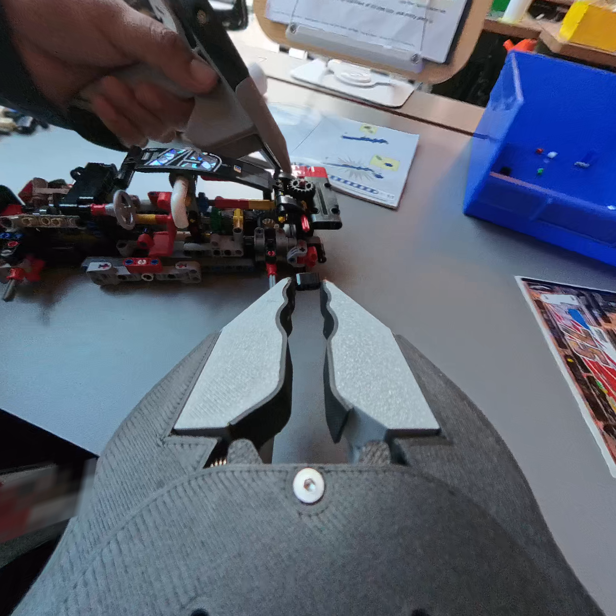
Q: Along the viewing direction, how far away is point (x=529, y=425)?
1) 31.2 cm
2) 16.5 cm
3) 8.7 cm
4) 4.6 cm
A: 2
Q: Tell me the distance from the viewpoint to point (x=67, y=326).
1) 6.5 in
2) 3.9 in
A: 1
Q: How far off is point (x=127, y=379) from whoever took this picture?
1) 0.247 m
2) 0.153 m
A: 2
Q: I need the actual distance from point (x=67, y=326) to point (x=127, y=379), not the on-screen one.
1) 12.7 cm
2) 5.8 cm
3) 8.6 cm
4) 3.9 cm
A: 2
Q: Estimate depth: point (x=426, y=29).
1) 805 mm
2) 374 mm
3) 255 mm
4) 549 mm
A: 2
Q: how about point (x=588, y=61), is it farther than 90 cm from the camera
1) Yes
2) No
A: 1
